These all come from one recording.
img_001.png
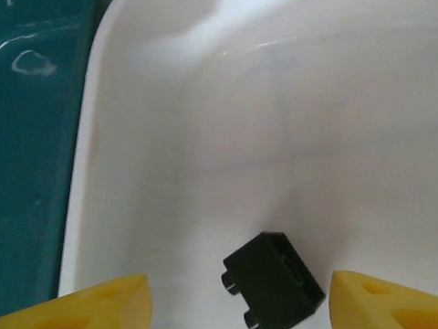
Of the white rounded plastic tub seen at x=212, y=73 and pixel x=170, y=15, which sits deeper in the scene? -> white rounded plastic tub seen at x=212, y=73
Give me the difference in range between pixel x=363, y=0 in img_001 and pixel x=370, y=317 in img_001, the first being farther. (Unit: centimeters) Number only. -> 7.8
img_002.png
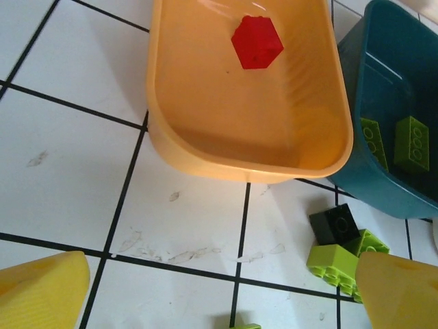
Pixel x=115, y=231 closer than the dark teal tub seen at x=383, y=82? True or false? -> True.
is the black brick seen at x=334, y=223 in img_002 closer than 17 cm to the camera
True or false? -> False.
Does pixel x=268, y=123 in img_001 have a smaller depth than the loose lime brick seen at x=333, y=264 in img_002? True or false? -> True.
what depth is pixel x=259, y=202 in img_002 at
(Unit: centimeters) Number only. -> 23.9
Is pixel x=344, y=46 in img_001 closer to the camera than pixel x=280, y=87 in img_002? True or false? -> True.
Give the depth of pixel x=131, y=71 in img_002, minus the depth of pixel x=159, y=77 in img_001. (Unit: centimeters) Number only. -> 7.6
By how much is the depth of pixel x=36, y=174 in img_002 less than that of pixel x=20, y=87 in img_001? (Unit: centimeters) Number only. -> 5.3
